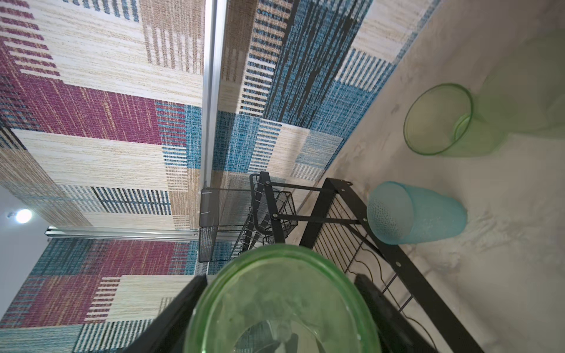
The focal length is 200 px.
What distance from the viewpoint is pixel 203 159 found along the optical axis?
0.51m

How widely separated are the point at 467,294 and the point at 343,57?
443 mm

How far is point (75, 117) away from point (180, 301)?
59.5 cm

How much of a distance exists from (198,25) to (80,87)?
27.9 centimetres

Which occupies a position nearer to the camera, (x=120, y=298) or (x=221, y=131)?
(x=221, y=131)

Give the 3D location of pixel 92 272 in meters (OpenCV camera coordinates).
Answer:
(-0.700, 0.345, 0.741)

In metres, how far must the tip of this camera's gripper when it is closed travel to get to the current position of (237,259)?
0.03

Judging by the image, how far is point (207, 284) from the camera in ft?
0.28

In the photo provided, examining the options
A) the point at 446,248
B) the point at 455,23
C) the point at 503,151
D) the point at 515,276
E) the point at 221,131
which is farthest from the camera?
the point at 221,131

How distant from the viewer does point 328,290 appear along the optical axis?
7.3 centimetres

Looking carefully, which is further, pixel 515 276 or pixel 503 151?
pixel 503 151

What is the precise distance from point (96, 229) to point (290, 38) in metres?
0.98

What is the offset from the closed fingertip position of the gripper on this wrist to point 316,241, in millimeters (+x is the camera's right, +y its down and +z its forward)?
(122, 154, 548)

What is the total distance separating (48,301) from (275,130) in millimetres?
925

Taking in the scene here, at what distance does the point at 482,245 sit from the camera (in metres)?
0.26

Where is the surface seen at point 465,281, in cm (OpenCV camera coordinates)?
(25.6, 13.9, 27.3)

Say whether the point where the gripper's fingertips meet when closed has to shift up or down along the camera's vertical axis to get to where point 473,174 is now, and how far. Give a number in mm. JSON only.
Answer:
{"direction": "up", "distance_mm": 50}

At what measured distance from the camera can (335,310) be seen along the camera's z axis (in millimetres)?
69

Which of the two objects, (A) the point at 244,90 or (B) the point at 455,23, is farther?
(A) the point at 244,90

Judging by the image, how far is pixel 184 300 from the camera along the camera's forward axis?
7.2cm

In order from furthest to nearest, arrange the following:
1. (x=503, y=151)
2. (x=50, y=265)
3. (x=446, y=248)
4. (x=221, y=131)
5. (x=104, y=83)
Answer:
(x=50, y=265) → (x=221, y=131) → (x=104, y=83) → (x=446, y=248) → (x=503, y=151)

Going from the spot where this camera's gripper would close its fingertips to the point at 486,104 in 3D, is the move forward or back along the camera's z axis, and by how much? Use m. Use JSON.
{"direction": "forward", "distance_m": 0.111}

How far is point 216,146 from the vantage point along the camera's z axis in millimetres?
581

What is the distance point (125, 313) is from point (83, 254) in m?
0.28

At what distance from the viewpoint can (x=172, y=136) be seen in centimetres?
53.1

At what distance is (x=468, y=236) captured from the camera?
27.6 cm

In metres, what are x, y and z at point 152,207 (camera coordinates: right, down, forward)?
(-0.478, 0.118, 0.746)
